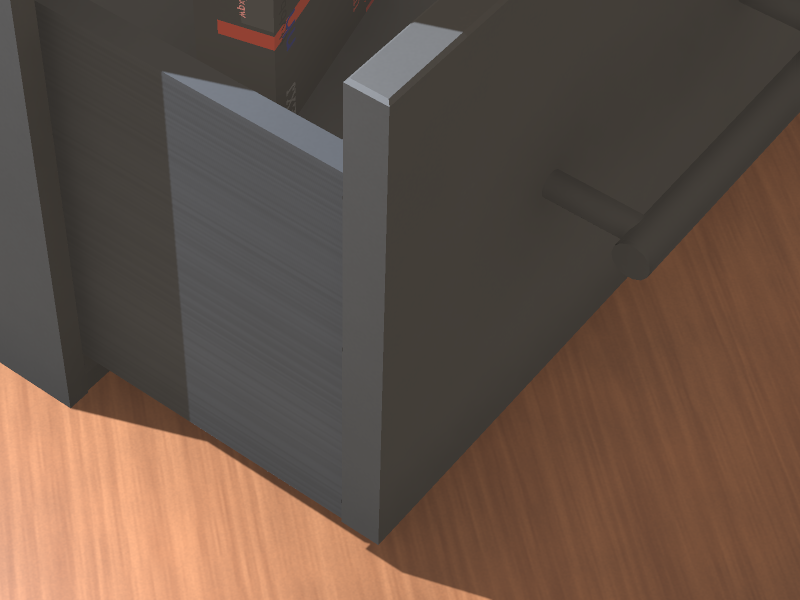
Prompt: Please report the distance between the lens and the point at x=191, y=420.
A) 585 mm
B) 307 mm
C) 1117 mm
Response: A

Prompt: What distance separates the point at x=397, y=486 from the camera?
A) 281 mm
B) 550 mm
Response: B

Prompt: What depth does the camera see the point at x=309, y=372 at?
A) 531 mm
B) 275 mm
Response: A

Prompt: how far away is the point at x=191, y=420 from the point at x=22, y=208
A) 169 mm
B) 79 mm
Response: B

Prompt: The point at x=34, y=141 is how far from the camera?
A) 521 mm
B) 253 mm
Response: A

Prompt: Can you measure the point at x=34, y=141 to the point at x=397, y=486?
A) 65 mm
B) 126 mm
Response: B

